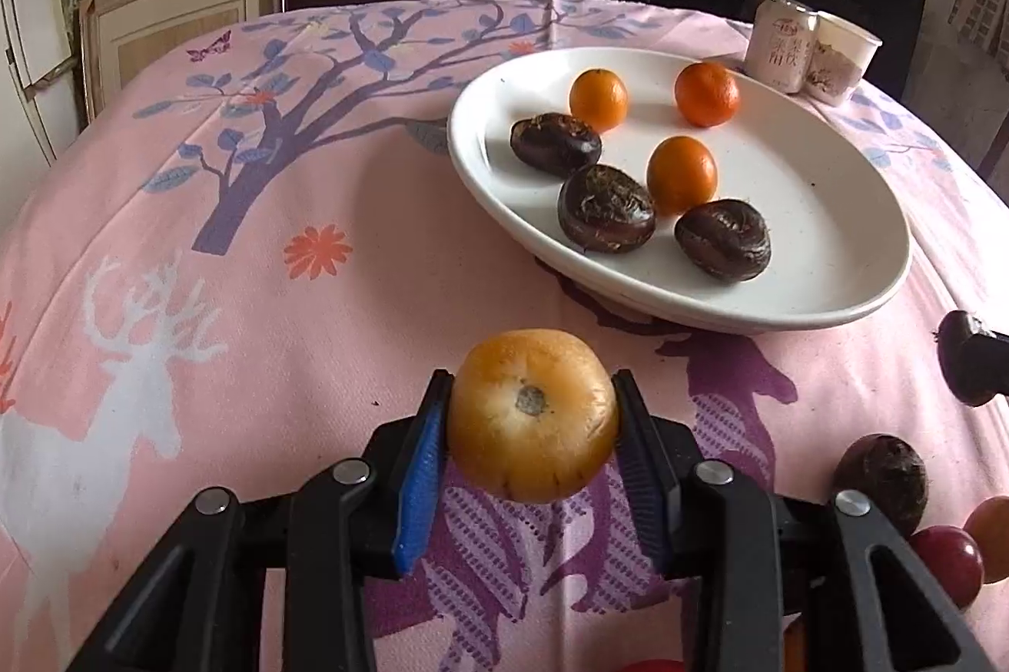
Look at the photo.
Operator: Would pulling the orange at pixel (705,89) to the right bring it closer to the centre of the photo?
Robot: No.
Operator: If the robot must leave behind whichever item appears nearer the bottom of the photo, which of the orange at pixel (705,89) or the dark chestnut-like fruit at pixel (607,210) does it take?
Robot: The orange.
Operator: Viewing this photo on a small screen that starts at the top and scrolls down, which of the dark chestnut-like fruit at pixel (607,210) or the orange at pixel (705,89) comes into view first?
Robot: The orange.
